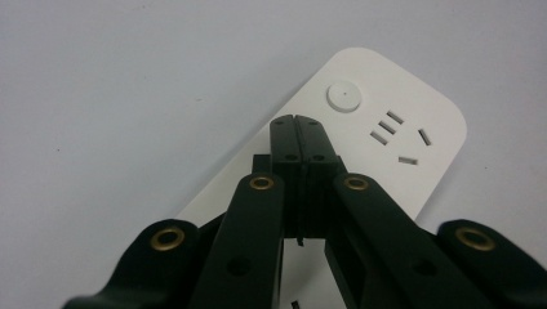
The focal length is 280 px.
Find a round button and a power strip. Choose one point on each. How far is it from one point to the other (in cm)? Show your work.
Round button: at (345, 97), depth ≈ 12.3 cm
Power strip: at (392, 160), depth ≈ 11.4 cm
Difference across the image ≈ 3.3 cm
Depth difference = 12.3 − 11.4 = 0.9 cm
Straight-line distance = √(difference across the image² + depth difference²) = √(3.3² + 0.9²) = 3.4 cm
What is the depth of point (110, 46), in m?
0.17
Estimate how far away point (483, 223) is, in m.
0.14
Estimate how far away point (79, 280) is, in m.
0.12
